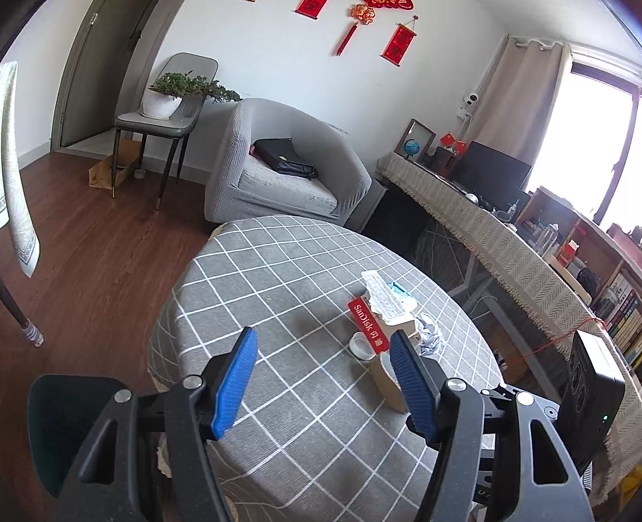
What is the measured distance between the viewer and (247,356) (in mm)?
100

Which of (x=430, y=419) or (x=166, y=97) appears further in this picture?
(x=166, y=97)

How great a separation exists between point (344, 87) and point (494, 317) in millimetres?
1568

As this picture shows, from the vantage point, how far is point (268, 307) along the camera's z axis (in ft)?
0.798

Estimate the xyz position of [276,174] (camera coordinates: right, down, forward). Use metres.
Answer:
(-0.204, -0.398, 1.115)

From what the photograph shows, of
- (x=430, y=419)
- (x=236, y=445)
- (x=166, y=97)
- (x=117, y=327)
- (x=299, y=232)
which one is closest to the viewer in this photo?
(x=430, y=419)

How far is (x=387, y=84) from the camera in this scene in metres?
1.366

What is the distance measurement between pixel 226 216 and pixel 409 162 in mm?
1129

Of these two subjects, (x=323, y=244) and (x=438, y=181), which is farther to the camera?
(x=438, y=181)

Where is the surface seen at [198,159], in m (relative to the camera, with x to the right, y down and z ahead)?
(-0.772, -0.648, 1.401)

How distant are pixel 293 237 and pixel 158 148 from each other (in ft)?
5.069

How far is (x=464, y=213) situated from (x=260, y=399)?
1.148m

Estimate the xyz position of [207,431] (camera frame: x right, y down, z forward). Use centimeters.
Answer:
(-3.5, 5.1, 5.9)

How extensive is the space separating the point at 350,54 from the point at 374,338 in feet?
5.514

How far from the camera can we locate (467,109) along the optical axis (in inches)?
58.40

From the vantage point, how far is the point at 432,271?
1642 mm

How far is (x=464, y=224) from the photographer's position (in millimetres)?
1011

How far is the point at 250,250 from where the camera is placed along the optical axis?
30.1cm

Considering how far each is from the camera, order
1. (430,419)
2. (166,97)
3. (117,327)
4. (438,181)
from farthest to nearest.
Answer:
(438,181)
(166,97)
(117,327)
(430,419)

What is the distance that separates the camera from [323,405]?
180 mm

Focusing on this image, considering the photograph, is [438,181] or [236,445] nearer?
[236,445]

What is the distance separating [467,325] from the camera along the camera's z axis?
1.346ft

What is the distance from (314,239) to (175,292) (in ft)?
0.775
